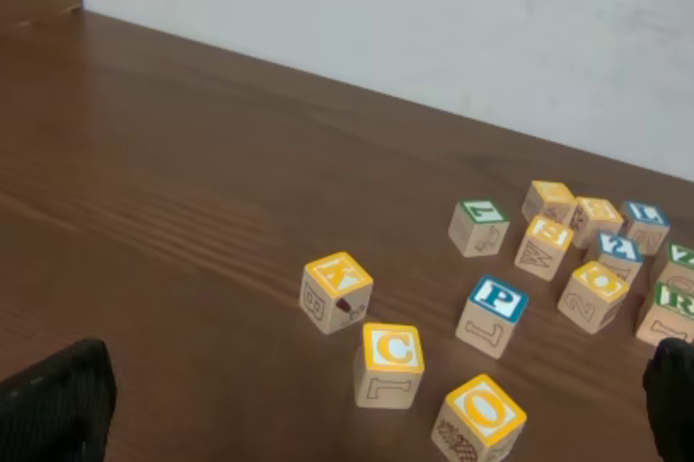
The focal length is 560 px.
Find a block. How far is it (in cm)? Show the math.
Pixel: (389, 363)
Endpoints: (389, 324), (389, 408)
Size in pixels = 408 − 324 = 84 px
Real size ≈ 4.1 cm
Depth = focal length × real size ÷ size in pixels = 560 × 4.1 ÷ 84 = 27.3 cm
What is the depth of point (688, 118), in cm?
56.4
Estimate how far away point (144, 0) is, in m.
0.666
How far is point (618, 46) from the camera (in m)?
0.551
